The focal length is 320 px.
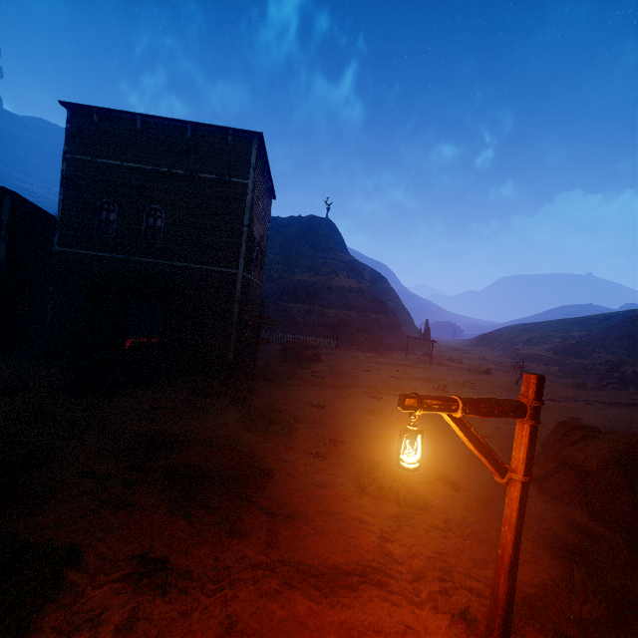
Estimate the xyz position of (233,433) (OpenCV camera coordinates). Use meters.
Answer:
(-2.45, 3.28, 9.18)

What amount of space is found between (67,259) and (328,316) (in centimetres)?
2272

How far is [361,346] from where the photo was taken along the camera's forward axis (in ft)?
104

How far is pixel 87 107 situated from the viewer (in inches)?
531

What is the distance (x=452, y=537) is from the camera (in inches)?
228

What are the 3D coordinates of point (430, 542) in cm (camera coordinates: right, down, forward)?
(195, 392, 559)

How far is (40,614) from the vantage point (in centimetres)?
362

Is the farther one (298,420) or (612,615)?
(298,420)

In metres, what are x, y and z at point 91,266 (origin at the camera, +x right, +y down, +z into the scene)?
(-9.95, -2.29, 13.93)

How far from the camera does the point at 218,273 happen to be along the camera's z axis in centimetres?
1430

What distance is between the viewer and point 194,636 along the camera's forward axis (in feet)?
11.8

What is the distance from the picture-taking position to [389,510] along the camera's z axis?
6.39 metres

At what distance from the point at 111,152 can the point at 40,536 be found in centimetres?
1471

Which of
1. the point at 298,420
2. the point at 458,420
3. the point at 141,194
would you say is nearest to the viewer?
the point at 458,420

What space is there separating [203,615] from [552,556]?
581 centimetres

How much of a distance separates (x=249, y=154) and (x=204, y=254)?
16.1 ft

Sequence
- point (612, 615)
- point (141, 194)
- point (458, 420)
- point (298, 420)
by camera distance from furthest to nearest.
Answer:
point (141, 194), point (298, 420), point (612, 615), point (458, 420)

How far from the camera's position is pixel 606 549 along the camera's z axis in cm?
586

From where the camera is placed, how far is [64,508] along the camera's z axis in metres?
5.24

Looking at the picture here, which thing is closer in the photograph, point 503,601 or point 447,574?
point 503,601

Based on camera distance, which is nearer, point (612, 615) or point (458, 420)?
point (458, 420)

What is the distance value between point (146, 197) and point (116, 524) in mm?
13097

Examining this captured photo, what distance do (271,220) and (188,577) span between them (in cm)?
6198
